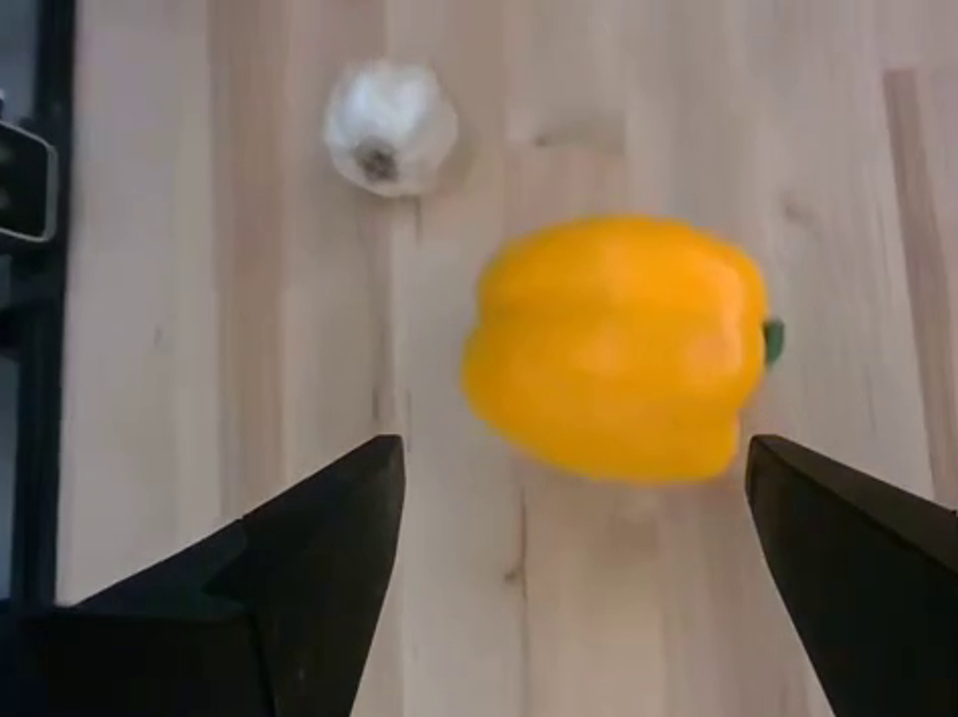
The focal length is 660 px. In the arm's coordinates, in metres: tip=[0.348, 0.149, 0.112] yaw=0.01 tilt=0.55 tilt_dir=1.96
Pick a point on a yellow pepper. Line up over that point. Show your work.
Yellow pepper: pixel (619, 348)
Spot straight below the gripper: (627, 467)
Gap right in the image ~ -0.001 m
Gap up in the image ~ 0.028 m
Image right, in the arm's axes = (cos(yaw), sin(yaw)) = (cos(0.01), sin(0.01)) = (1.000, 0.010)
Image up, in the arm's axes = (-sin(yaw), cos(yaw)) = (-0.010, 1.000)
Move = gap right * image right + gap up * image up = -0.001 * (1.000, 0.010) + 0.028 * (-0.010, 1.000) = (-0.001, 0.028) m
Goal = tip + move = (0.348, 0.149) + (-0.001, 0.028) = (0.347, 0.177) m
Distance to move = sqrt((-0.001)**2 + 0.028**2) = 0.028 m
Already lined up (within 0.02 m)? 0.028 >= 0.02, so no
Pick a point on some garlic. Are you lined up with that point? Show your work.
Garlic: pixel (389, 128)
Spot straight below the gripper: (627, 467)
Gap right in the image ~ -0.074 m
Gap up in the image ~ 0.105 m
Image right, in the arm's axes = (cos(yaw), sin(yaw)) = (cos(0.01), sin(0.01)) = (1.000, 0.010)
Image up, in the arm's axes = (-sin(yaw), cos(yaw)) = (-0.010, 1.000)
Move = gap right * image right + gap up * image up = -0.074 * (1.000, 0.010) + 0.105 * (-0.010, 1.000) = (-0.075, 0.104) m
Goal = tip + move = (0.348, 0.149) + (-0.075, 0.104) = (0.273, 0.253) m
Distance to move = sqrt((-0.075)**2 + 0.104**2) = 0.128 m
Lined up (within 0.02 m)? 0.128 >= 0.02, so no
